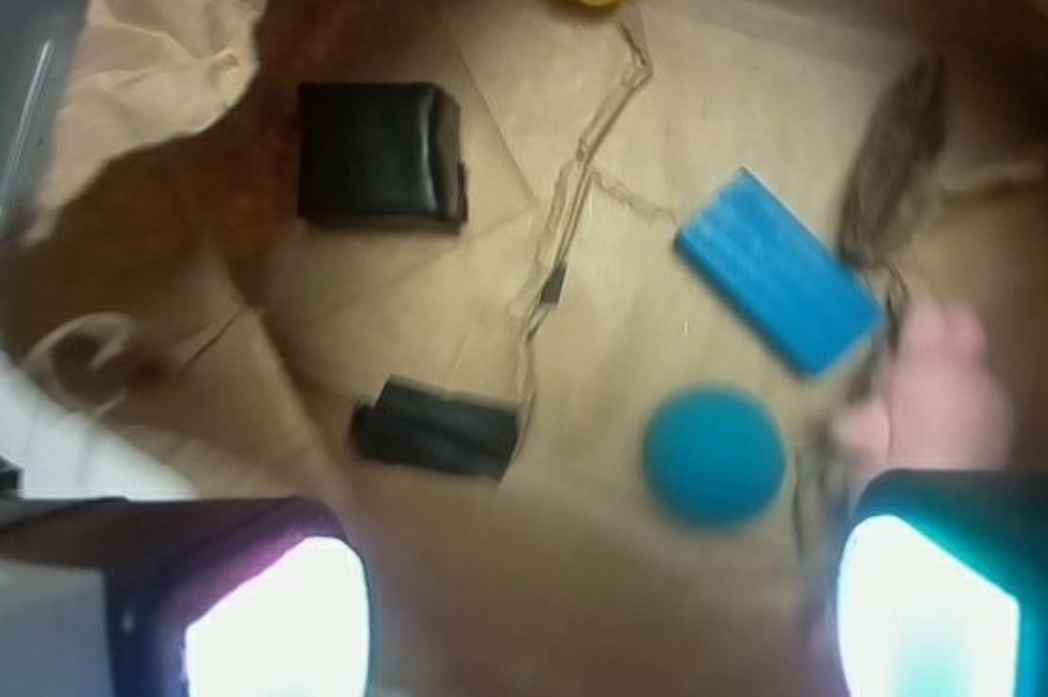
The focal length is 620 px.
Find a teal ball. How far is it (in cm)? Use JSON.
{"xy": [711, 454], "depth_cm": 18.5}
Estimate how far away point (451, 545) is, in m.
0.20
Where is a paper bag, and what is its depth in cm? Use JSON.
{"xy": [170, 25], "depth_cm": 11.1}
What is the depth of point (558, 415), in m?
0.20
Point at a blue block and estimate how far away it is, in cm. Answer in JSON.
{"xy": [777, 272], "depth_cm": 18.8}
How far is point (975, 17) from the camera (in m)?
0.19
